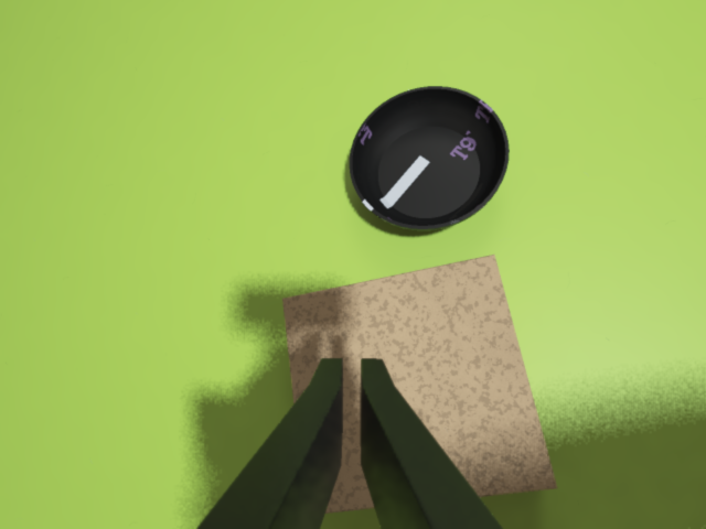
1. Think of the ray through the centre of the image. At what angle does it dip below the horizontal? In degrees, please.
approximately 71°
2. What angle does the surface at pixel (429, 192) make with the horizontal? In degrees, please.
approximately 0°
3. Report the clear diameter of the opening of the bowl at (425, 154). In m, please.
approximately 0.084 metres
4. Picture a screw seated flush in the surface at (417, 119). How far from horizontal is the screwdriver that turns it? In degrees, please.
approximately 45°
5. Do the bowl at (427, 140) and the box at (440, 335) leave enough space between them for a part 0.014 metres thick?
yes
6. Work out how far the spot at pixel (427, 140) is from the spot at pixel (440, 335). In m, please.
approximately 0.124 metres
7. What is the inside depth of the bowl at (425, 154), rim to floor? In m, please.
approximately 0.020 metres
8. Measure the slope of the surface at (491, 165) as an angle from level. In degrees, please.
approximately 51°
